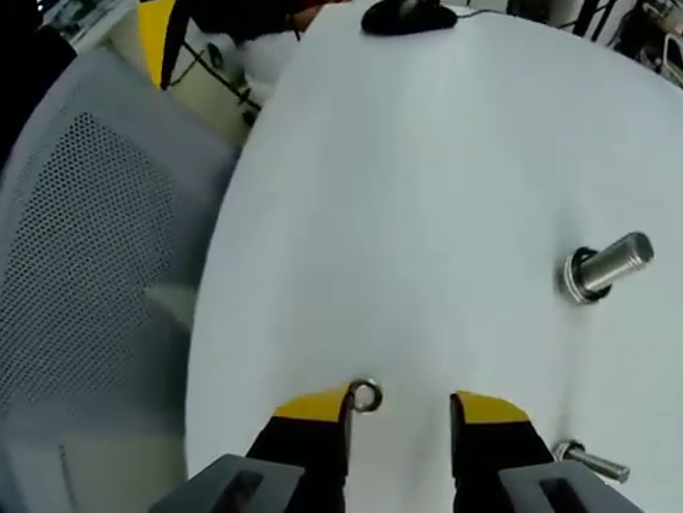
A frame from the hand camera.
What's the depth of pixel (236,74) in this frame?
73.4 cm
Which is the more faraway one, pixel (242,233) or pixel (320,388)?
Pixel (242,233)
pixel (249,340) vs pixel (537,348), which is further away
Pixel (249,340)
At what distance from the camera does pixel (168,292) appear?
18.8 cm
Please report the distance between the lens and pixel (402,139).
20.2 cm
